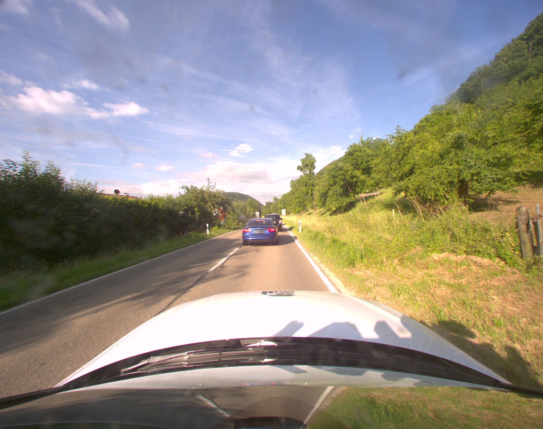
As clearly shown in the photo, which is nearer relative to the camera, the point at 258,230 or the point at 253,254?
the point at 253,254

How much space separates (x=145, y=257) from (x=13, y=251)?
4.71 m

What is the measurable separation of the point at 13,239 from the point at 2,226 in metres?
0.54

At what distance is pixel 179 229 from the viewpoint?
20683 mm

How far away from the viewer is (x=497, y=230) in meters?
4.58

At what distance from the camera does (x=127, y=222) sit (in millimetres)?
12887

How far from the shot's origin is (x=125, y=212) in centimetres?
1299

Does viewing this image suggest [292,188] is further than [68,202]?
Yes

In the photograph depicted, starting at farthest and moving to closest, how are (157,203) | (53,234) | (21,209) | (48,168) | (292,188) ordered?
(292,188)
(157,203)
(53,234)
(48,168)
(21,209)

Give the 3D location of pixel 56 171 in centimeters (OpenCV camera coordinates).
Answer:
(-952, -179, 883)

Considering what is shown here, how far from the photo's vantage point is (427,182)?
9.35 metres

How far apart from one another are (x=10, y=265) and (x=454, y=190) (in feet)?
61.2

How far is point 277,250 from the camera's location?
343 inches

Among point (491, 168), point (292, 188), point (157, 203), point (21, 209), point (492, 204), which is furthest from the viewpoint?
point (292, 188)

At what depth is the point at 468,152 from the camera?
9689 mm

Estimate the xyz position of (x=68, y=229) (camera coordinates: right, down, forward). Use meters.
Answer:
(-8.89, 0.67, 8.73)

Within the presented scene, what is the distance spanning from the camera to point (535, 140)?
10784mm

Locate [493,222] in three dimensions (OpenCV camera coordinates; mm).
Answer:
(5534, 229, 5150)

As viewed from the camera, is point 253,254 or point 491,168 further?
point 491,168

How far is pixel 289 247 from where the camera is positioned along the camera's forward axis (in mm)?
9432

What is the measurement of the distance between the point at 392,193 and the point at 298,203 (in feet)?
95.8

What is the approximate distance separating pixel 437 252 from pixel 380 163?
9414mm

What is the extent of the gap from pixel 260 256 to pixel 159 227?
12.1m
